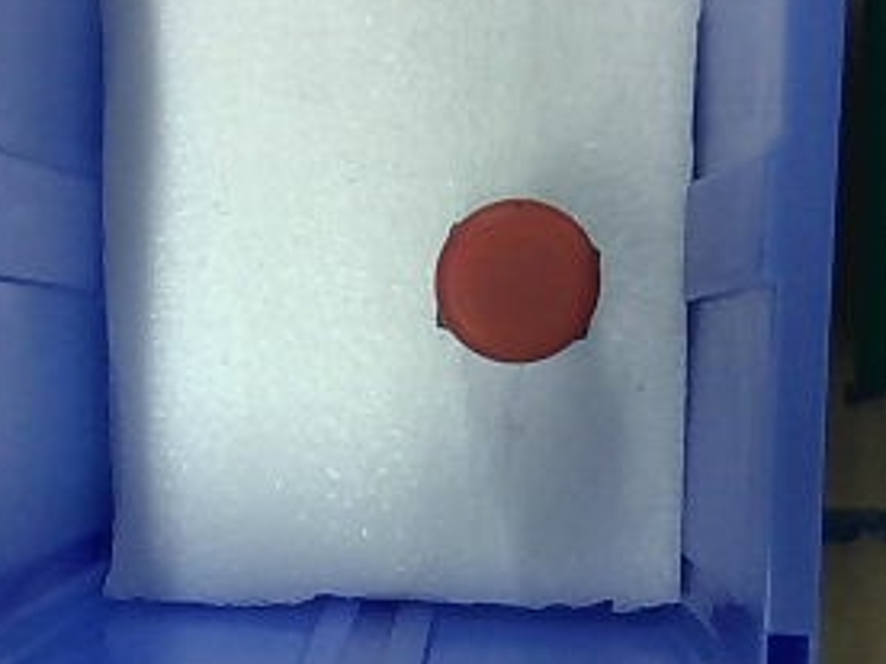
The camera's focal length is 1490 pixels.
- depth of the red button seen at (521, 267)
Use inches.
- 13.6 inches
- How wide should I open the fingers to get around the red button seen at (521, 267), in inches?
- 1.5 inches
